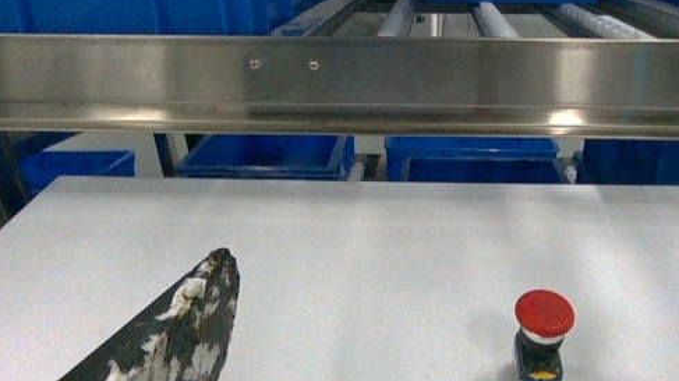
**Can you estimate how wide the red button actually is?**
3.7 centimetres

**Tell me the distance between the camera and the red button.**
36.3 centimetres

